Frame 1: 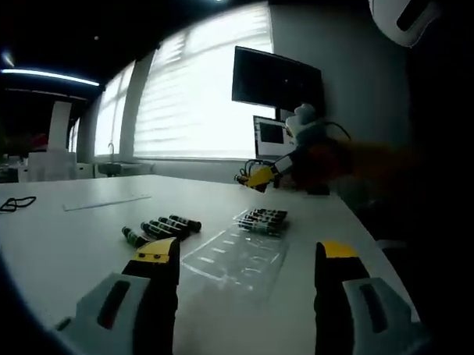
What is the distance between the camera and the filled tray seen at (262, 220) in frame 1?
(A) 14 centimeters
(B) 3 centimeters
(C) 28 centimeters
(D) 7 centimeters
C
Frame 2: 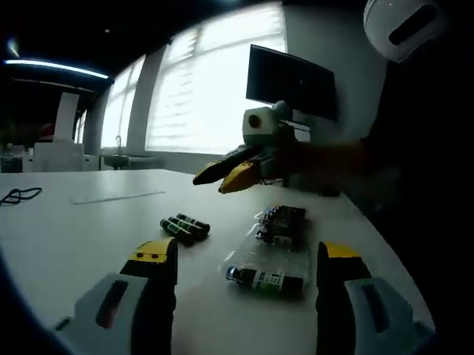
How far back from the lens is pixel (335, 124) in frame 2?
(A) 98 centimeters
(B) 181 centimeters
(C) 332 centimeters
A
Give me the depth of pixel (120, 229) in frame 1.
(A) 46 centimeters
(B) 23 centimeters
B
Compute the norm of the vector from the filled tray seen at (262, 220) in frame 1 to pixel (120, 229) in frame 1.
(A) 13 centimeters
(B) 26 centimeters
B
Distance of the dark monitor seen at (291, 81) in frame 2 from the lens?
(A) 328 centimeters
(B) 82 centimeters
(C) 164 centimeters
B
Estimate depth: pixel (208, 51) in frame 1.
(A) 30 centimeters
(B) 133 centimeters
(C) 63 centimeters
B
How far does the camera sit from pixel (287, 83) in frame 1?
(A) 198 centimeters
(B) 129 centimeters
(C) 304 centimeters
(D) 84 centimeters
D
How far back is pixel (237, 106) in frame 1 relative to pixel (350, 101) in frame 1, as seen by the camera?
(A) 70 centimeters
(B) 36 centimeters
B
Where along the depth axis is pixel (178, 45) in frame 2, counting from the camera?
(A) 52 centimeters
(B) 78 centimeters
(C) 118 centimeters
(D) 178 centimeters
D
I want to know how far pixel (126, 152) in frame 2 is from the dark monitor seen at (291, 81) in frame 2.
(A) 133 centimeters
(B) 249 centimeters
B
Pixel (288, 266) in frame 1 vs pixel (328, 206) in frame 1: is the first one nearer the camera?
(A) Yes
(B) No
A
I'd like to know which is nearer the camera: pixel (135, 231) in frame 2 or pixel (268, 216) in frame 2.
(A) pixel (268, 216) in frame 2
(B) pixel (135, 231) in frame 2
B
